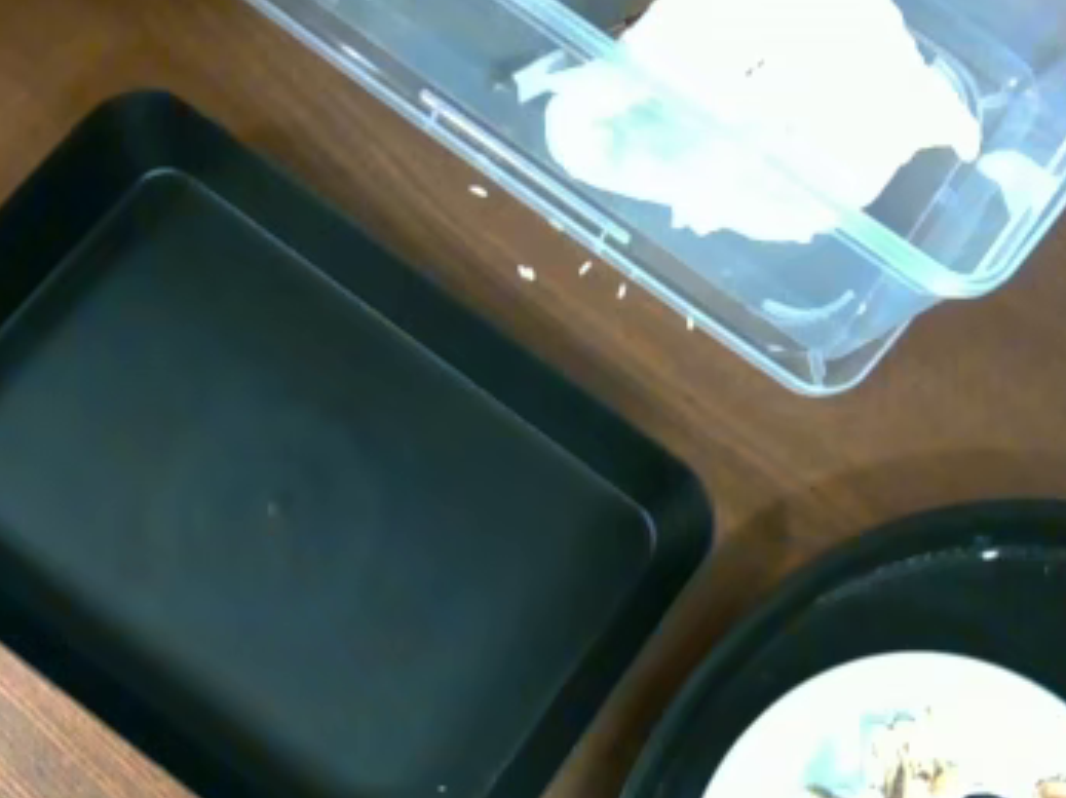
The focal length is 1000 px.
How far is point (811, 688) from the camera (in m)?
0.364
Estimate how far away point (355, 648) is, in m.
0.367
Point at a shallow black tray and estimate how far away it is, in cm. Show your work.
Position in the image: (325, 543)
Endpoints: (95, 711), (421, 277)
Size in pixels = √((421 − 95)² + (711 − 277)²) = 543 px
Actual size ≈ 19.8 cm
Depth = focal length × actual size / size in pixels = 1000 × 19.8 / 543 = 36.5 cm
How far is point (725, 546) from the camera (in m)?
0.389
